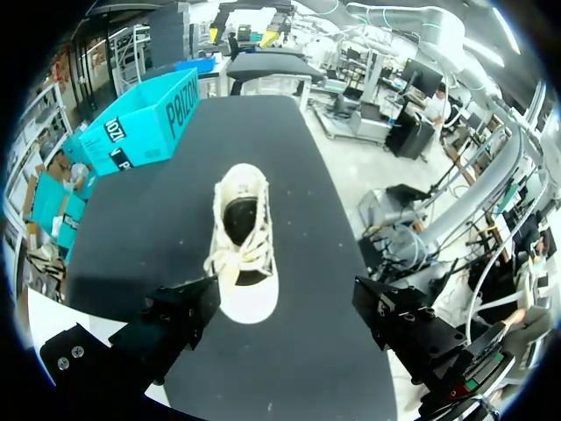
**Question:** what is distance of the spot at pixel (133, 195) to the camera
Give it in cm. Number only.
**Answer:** 31.4

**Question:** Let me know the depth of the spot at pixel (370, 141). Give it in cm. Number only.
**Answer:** 202.1

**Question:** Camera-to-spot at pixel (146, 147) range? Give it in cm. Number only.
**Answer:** 33.1

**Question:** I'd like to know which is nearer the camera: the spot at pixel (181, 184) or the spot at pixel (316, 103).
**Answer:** spot at pixel (181, 184)

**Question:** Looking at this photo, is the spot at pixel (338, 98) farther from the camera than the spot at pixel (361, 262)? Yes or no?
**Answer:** yes

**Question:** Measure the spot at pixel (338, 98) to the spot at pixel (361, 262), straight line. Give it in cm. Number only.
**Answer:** 239.9

